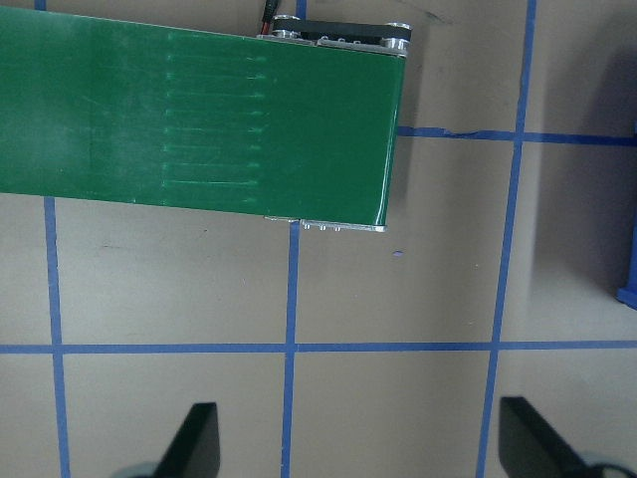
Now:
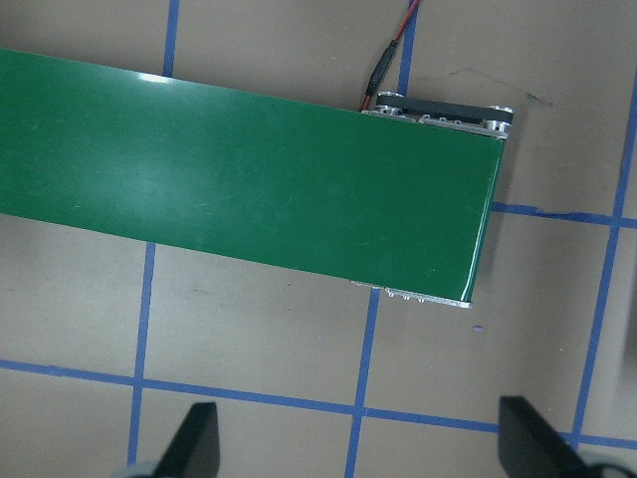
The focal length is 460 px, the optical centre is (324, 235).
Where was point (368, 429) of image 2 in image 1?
[302, 364]
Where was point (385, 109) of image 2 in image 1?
[283, 33]
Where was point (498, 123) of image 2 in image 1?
[397, 41]
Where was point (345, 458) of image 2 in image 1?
[283, 394]
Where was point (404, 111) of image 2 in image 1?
[303, 34]
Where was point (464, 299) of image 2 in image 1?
[378, 223]
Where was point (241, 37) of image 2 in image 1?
out of view
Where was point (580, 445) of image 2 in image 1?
[500, 352]
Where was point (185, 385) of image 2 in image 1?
[109, 346]
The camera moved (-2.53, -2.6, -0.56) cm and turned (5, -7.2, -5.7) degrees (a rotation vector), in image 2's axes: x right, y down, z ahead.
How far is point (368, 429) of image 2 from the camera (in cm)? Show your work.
Match in image 1: (302, 364)
Lens distortion: small
Without the rotation = (302, 364) rotated by (-5, 7.2, 5.7) degrees = (345, 408)
Parallax in x = 345 - 368 = -23 px
Pixels from centre = 345 - 324 = 21 px
Depth = (focal length * move right - pixels from centre * move ahead) / parallax = (460 * (-2.53) - 21 * (-0.56)) / (-23) = (-1163.8 - (-11.76)) / (-23) = -1152.04 / (-23) = 50.1 cm
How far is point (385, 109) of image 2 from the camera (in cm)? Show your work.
Match in image 1: (283, 33)
Lens distortion: small
Without the rotation = (283, 33) rotated by (-5, 7.2, 5.7) degrees = (359, 79)
Parallax in y = 79 - 109 = -30 px
Pixels from centre = 79 - 235 = -156 px
Depth = (focal length * move down - pixels from centre * move ahead) / parallax = (460 * (-2.6) - (-156) * (-0.56)) / (-30) = (-1196 - 87.36) / (-30) = -1283.36 / (-30) = 42.8 cm
